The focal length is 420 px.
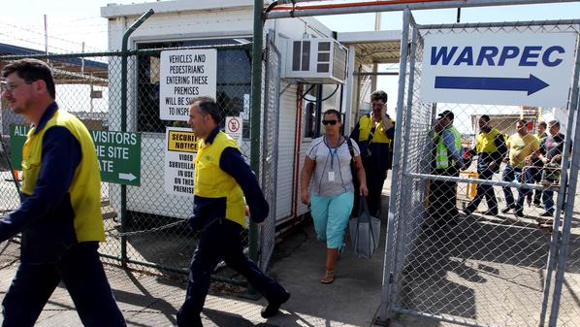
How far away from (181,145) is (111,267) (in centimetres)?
178

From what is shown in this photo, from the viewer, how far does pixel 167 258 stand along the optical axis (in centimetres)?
519

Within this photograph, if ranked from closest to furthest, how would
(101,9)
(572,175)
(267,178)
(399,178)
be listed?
1. (572,175)
2. (399,178)
3. (267,178)
4. (101,9)

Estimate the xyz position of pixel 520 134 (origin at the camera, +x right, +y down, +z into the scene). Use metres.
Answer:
(4.20, -0.53, 7.74)

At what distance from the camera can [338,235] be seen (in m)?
4.37

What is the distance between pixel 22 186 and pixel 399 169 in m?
2.66

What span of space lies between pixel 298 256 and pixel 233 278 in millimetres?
1230

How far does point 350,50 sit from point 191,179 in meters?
4.43

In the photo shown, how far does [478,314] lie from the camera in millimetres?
3886

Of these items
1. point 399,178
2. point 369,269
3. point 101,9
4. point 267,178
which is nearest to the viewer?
point 399,178

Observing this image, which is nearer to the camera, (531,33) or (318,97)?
(531,33)

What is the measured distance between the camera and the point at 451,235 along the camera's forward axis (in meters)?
6.70

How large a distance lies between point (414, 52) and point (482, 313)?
246 cm

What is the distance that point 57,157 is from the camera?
7.12 ft

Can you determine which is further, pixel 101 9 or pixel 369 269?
pixel 101 9

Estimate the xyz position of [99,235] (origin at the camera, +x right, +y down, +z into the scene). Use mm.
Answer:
(-1144, 431, 2514)

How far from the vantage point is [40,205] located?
2.11m

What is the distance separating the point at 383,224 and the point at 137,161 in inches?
177

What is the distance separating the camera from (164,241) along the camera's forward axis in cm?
591

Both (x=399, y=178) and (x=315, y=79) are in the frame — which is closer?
(x=399, y=178)

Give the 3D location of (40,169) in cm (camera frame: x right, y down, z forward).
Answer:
(-135, 3, 226)

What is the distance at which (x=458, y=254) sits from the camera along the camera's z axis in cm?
566

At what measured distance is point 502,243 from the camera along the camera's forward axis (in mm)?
6148
